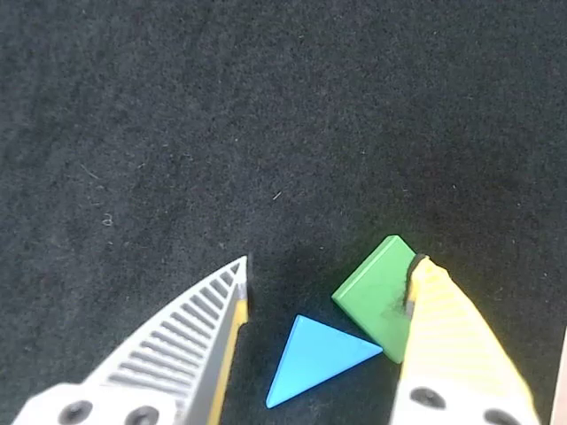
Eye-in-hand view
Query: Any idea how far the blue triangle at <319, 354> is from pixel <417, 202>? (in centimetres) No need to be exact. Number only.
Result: 7
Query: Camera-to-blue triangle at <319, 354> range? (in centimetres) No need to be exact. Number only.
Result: 15
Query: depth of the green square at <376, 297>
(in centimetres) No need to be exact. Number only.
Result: 15
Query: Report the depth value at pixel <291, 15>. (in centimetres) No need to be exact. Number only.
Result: 17
